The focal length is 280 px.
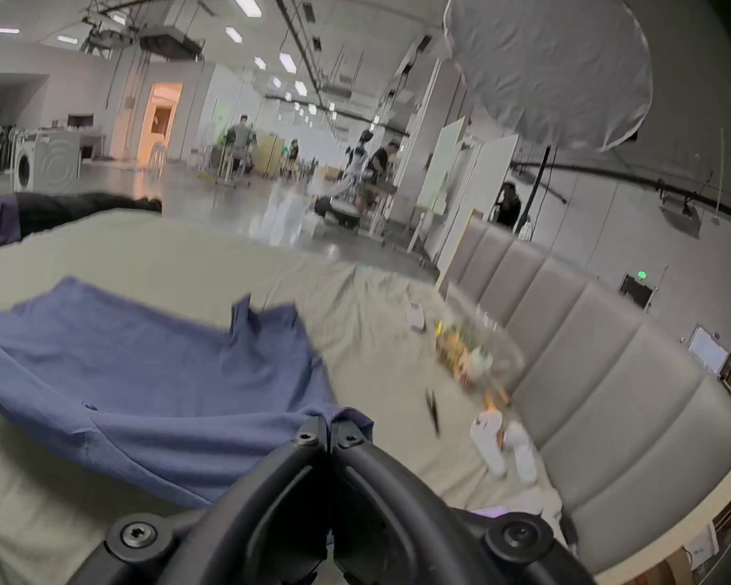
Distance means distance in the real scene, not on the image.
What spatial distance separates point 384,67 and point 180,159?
5.804 metres

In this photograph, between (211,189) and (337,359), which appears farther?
(211,189)

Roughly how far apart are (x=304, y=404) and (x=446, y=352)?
0.366 m

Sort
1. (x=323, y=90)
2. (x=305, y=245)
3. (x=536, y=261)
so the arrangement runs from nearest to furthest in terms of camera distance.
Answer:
(x=536, y=261), (x=305, y=245), (x=323, y=90)

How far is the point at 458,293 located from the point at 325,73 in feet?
26.353

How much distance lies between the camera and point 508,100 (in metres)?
0.871

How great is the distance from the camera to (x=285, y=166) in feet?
20.910

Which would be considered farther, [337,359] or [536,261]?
[536,261]

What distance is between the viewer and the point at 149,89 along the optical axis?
4244 mm

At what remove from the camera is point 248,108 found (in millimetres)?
5744

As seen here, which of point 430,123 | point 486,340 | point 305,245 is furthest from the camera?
point 430,123

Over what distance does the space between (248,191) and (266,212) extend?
57.13 inches

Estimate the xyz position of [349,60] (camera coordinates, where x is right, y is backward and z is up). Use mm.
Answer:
(-213, -5677, 6194)

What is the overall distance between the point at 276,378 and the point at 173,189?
14.897 feet

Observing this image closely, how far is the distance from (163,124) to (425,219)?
22.364 ft

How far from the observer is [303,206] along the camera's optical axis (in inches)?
182.71

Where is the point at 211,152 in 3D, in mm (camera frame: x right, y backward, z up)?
(-3594, -5411, 3438)

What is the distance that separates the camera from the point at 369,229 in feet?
14.376

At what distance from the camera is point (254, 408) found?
35.7 cm

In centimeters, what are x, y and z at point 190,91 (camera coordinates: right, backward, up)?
(-410.1, -466.7, 508.8)

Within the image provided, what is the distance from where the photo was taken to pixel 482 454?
412mm

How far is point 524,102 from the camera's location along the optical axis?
32.52 inches

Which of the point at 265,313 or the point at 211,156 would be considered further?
the point at 211,156
